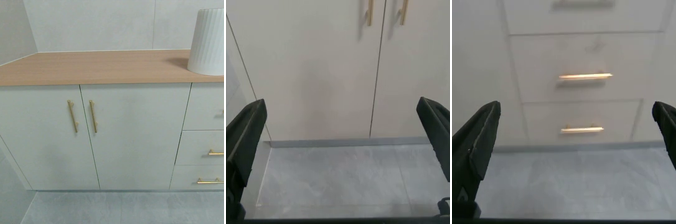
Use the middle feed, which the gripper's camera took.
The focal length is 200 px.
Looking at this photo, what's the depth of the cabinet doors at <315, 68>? 61.9 centimetres
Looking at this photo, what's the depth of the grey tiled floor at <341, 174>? 83.3 centimetres
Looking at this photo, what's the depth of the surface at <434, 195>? 76.5 centimetres
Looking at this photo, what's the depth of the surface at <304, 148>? 92.9 centimetres
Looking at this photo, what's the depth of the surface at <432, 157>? 89.3 centimetres
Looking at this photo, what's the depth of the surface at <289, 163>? 87.5 centimetres
